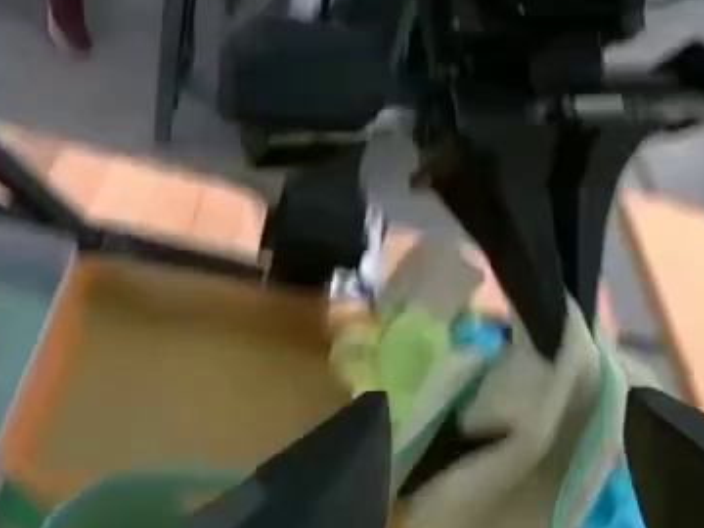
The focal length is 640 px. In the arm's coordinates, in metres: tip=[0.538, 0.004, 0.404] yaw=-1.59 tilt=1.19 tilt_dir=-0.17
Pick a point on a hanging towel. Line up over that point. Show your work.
Hanging towel: pixel (525, 456)
Going straight down, the gripper lands: below the image
Gap right in the image: about 0.048 m
Gap up in the image: about 0.056 m
Image right, in the arm's axes = (cos(yaw), sin(yaw)) = (cos(-1.59), sin(-1.59)) = (-0.019, -1.000)
Image up, in the arm's axes = (-sin(yaw), cos(yaw)) = (1.000, -0.019)
Move = gap right * image right + gap up * image up = 0.048 * (-0.019, -1.000) + 0.056 * (1.000, -0.019) = (0.055, -0.049) m
Target = tip + move = (0.538, 0.004) + (0.055, -0.049) = (0.593, -0.045) m
Length of the move = sqrt(0.055^2 + (-0.049)^2) = 0.074 m
Lined up before moving (within 0.02 m)? 0.074 >= 0.02, so no
